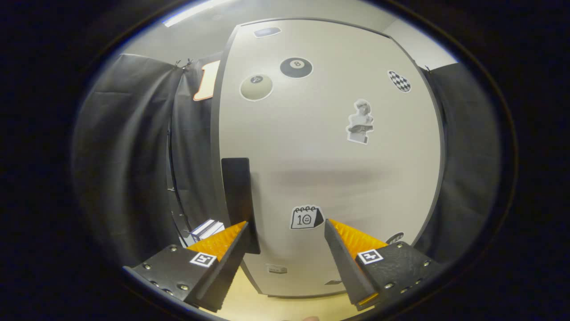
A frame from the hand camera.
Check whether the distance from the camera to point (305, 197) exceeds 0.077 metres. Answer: Yes.
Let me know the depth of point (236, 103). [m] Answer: 0.135 metres or so.
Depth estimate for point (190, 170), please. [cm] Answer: It's roughly 67.4 centimetres from the lens.
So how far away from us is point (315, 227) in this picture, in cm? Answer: I'd estimate 14.8 centimetres.
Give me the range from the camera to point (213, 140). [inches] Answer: Roughly 5.5 inches.
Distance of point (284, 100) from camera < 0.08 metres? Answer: No.
